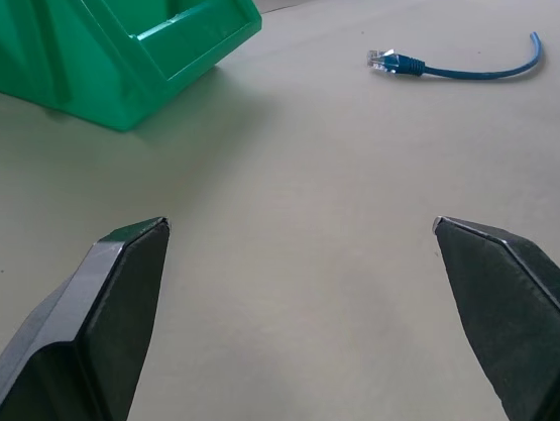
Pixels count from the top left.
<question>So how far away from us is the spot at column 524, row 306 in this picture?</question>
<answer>The z-distance from the camera to the spot at column 524, row 306 is 72 mm.</answer>
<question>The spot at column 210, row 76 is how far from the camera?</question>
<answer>The spot at column 210, row 76 appears at a camera distance of 272 mm.</answer>
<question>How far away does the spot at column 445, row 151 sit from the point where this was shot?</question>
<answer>The z-distance from the camera to the spot at column 445, row 151 is 231 mm.</answer>
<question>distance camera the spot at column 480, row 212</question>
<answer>From where the picture was taken, the spot at column 480, row 212 is about 197 mm away.</answer>
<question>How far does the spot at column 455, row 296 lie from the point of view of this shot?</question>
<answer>The photo places the spot at column 455, row 296 at a depth of 95 mm.</answer>
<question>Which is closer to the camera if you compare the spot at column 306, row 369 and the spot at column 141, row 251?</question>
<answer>Of the spot at column 306, row 369 and the spot at column 141, row 251, the camera is closer to the spot at column 141, row 251.</answer>
